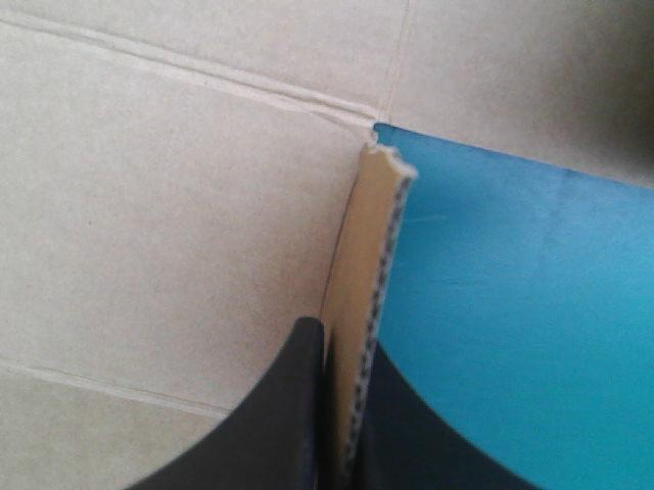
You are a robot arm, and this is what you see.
Depth check: is point [644, 32] in front of point [149, 412] from the camera's point of view? (Y/N)
Y
Depth check: is point [458, 32] in front of point [133, 438] from the camera's point of view? (Y/N)
Y
Looking at this photo, what's the depth of point [74, 353] (m)? No need to be exact.
Roughly 0.17 m
Tell me the distance between the camera and point [499, 278]. In m, please. No need to be exact.
Roughly 0.16 m
camera to point [558, 274] distance pls
In m, please. No need to be exact.
Roughly 0.16 m
